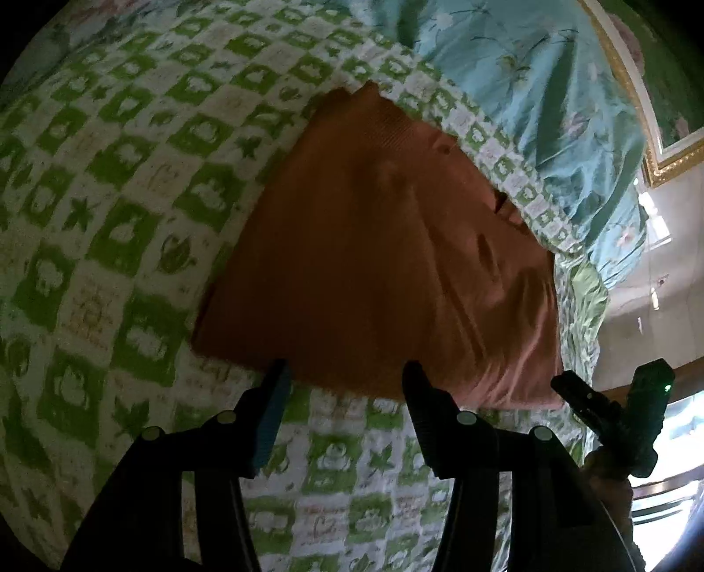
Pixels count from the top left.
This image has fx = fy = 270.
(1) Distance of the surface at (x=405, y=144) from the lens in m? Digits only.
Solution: 0.245
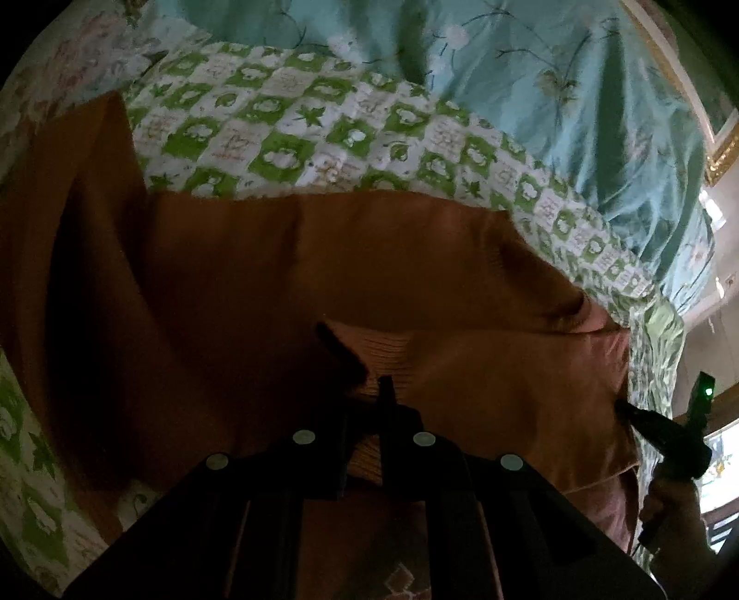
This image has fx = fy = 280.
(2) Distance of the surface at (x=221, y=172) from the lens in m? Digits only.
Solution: 0.162
